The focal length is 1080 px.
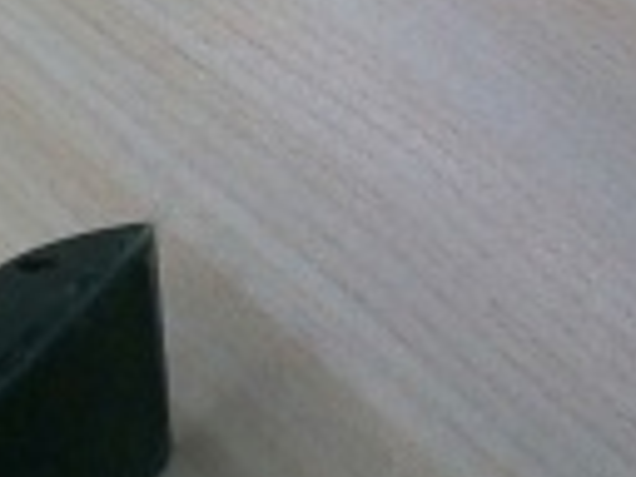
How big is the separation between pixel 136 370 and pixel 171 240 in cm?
3.4

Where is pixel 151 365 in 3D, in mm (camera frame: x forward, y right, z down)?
(87, -12, 10)

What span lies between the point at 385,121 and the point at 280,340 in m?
0.027

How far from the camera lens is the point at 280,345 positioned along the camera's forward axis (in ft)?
0.359

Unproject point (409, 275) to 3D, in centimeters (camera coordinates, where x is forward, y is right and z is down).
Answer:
(11.0, 1.0, 0.4)

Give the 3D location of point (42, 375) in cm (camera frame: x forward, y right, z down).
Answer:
(7.0, -1.6, 0.8)

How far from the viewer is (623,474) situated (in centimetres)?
9.8

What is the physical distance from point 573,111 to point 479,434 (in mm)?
37

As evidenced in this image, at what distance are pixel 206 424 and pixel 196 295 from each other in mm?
14

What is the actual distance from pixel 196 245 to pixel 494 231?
0.101 ft

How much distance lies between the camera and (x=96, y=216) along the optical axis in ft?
0.392

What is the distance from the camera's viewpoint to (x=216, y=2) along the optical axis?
0.130 m

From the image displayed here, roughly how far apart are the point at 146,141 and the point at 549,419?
53mm

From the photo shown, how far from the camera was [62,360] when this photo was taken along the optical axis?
7.2cm

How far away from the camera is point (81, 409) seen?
76 millimetres

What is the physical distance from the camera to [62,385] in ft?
0.237

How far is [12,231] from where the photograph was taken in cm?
12.0

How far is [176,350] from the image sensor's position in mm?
111
